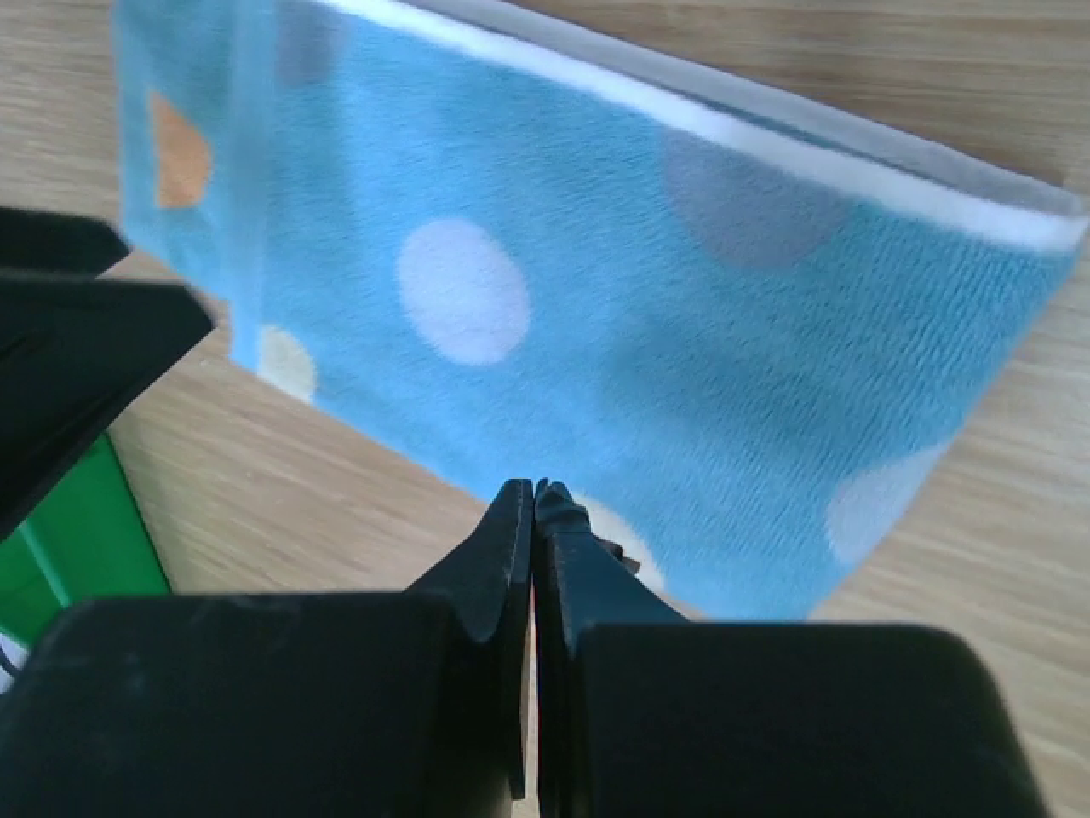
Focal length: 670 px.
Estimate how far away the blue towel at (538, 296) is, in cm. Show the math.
Actual span ≈ 14.0 cm
Endpoints: (470, 492), (626, 44)
Span in the image = √((626 − 470)² + (492 − 44)²) = 474 px
Distance from the camera = focal length × actual span ÷ span in the image = 670 × 14.0 ÷ 474 = 19.8 cm
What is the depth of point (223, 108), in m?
0.216
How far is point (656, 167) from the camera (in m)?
0.156
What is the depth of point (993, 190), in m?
0.131
